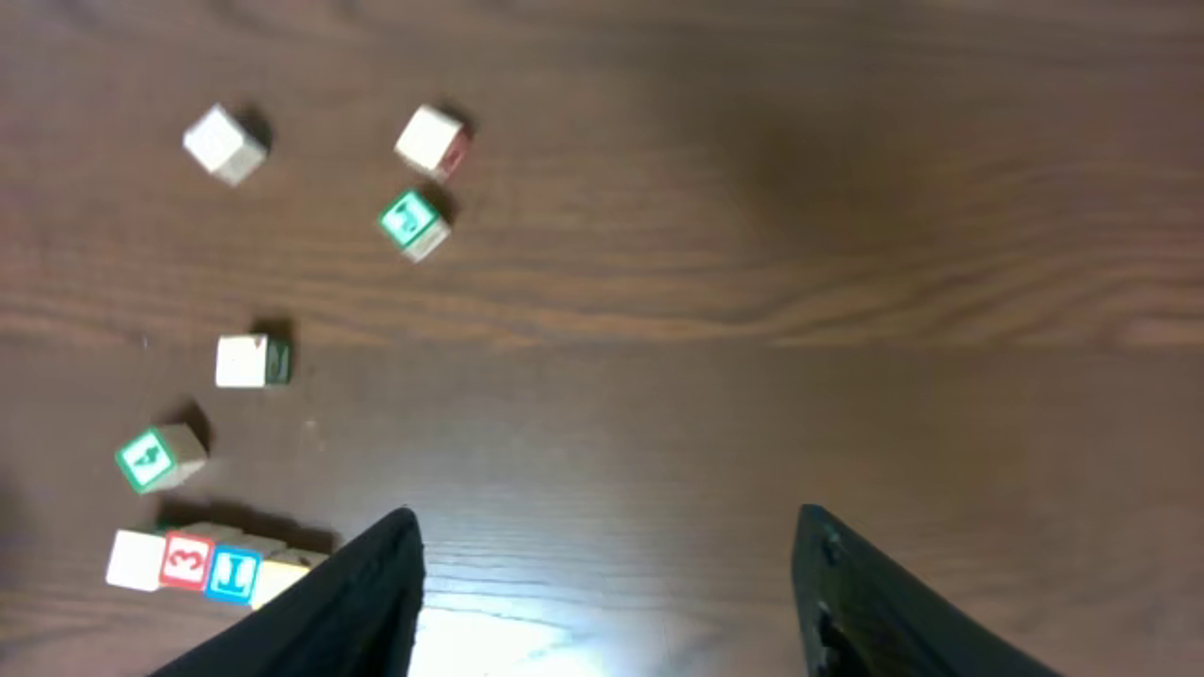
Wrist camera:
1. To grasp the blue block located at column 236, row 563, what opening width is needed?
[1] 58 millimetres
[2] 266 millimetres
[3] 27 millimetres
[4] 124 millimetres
3
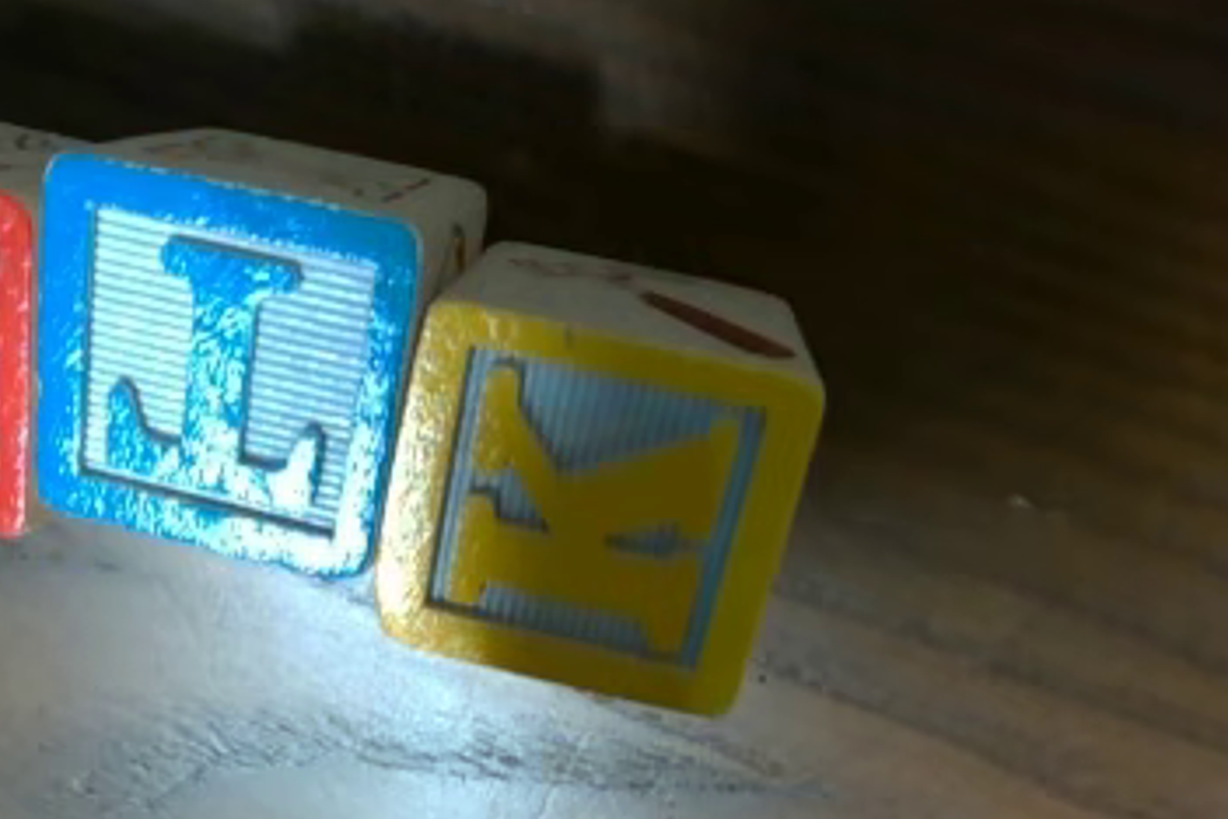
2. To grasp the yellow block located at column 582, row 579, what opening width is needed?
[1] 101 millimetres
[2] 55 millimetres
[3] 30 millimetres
3
